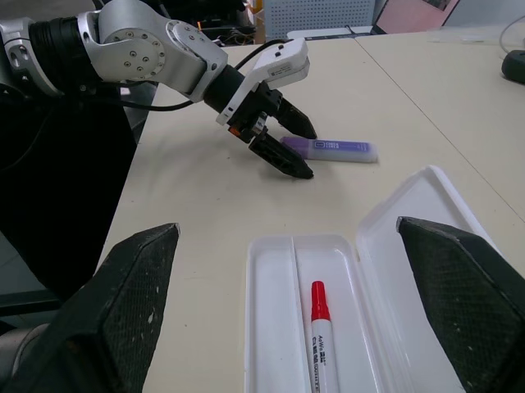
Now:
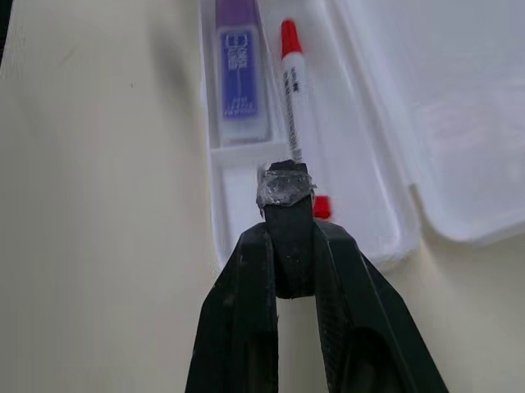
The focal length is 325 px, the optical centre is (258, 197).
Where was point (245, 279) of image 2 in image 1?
on the gripper
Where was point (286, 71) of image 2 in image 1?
[315, 337]
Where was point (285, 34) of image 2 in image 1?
[315, 297]
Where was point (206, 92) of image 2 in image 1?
[247, 343]
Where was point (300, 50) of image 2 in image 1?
[328, 315]
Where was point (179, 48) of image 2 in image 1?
[229, 293]
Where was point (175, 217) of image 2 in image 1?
out of view
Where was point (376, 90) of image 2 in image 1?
[390, 366]
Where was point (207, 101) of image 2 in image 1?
[247, 352]
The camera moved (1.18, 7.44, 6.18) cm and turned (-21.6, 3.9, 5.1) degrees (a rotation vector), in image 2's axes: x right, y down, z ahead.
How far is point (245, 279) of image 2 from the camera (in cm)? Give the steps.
In image 1: it moves with the camera, so can't triangulate
Depth by eye ≈ 6.9 cm
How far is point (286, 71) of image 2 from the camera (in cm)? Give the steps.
In image 1: (315, 337)
Lens distortion: small
With the camera's turn undone = (315, 337) rotated by (21.6, -3.9, -5.1) degrees = (295, 202)
Shift in y = 202 − 71 = 131 px
Pixels from centre = 202 − 197 = 5 px
Depth = (focal length × move down − pixels from centre × move ahead) ÷ shift = (325 × 7.44 − 5 × 6.18) ÷ 131 = (2418 − 30.9) ÷ 131 = 2387.1 ÷ 131 = 18.2 cm
